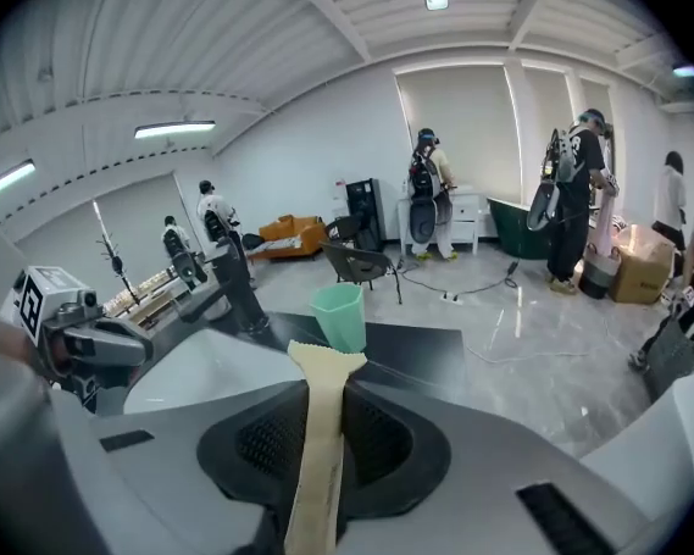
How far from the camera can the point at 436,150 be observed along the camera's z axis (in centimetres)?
163.2

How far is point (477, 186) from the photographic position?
2179mm

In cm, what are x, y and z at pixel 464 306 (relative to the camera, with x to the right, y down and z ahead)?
(95.0, 22.4, 136.2)

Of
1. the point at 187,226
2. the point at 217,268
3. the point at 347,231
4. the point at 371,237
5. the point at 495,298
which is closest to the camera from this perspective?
the point at 217,268

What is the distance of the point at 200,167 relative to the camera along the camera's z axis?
3031 mm

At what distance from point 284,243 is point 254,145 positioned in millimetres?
2050

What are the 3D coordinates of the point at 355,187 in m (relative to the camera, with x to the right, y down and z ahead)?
(0.126, -1.223, 2.386)

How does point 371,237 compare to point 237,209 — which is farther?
point 237,209

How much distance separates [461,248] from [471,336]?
1.626 metres

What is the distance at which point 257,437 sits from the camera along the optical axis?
59mm

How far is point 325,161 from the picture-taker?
2676 mm

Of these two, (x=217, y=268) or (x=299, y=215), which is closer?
(x=217, y=268)

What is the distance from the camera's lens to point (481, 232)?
228.7 centimetres

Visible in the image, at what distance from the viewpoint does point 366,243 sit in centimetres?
271.9

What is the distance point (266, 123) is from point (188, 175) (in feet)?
6.559

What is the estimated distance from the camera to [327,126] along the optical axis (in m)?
2.386

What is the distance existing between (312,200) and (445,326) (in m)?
2.806
